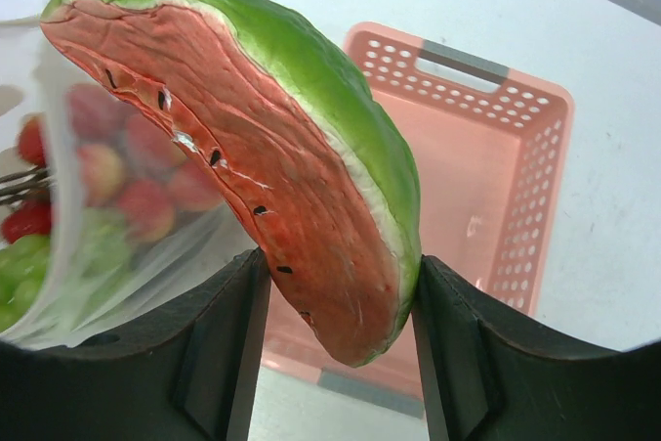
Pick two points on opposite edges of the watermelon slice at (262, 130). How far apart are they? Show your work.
Physical span ≈ 4.8 cm
Opposite edges: (211, 177), (346, 56)
Span in the image = sqrt((346 - 211)^2 + (177 - 56)^2) = 181 px
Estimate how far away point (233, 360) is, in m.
0.101
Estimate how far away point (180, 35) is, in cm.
9.8
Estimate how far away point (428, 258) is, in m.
0.129
